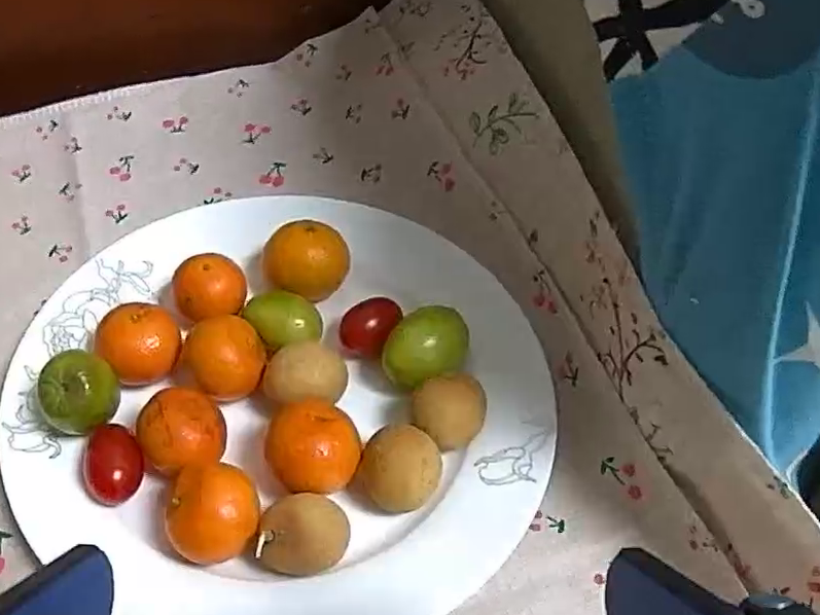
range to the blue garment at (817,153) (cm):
15
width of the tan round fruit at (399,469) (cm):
3
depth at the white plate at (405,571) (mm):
241
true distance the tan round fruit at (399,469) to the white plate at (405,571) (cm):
3
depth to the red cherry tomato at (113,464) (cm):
25
